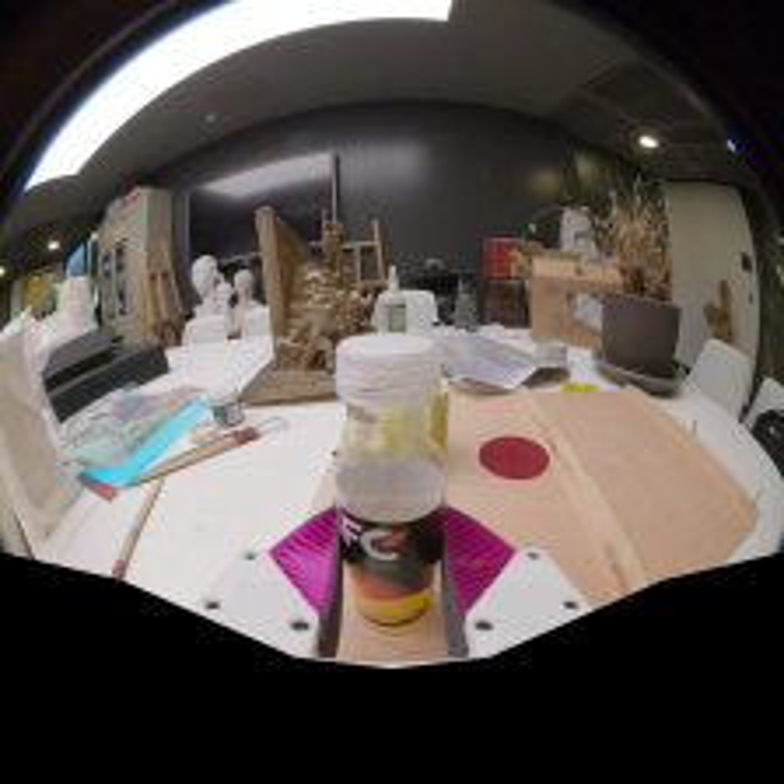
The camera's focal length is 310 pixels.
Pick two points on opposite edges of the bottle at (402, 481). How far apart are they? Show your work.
Physical size ≈ 3.7 cm
Opposite edges: (337, 481), (442, 481)
Size in the image = 442 - 337 = 105 px
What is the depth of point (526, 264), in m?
0.853
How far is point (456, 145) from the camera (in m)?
1.940
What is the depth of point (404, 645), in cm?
15.0
